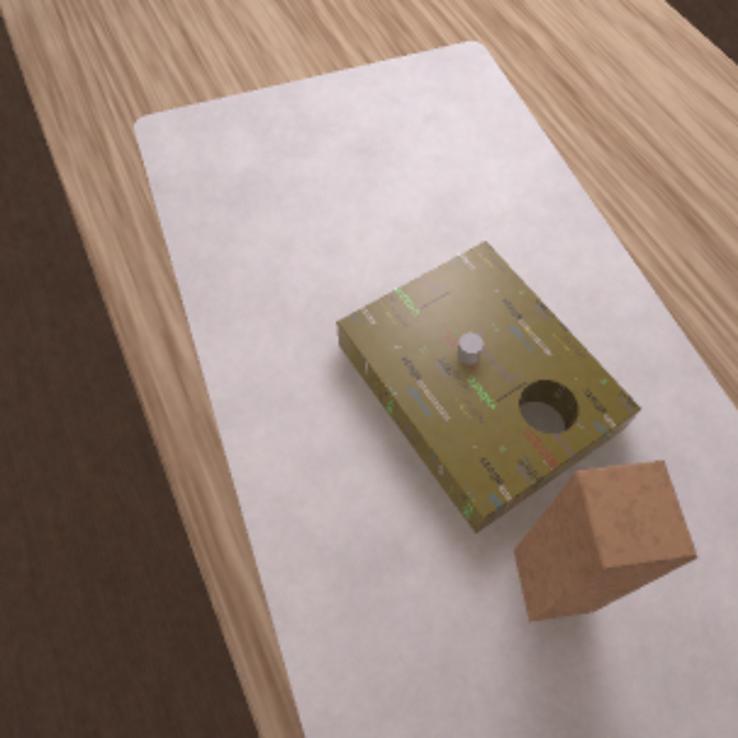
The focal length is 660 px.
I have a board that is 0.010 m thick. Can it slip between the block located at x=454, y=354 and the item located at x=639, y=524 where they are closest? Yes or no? yes
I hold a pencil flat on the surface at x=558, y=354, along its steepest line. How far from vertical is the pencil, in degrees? approx. 90 degrees
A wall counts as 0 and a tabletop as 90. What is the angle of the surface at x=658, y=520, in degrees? approx. 90 degrees
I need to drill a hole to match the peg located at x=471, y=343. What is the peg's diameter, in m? approx. 0.012 m
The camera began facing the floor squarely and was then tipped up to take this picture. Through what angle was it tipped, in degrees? approx. 28 degrees
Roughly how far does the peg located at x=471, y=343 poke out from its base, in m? approx. 0.012 m
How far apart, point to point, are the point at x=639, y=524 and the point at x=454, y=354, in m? approx. 0.155 m
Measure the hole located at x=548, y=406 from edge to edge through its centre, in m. approx. 0.031 m
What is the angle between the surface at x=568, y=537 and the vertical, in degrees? approx. 0 degrees
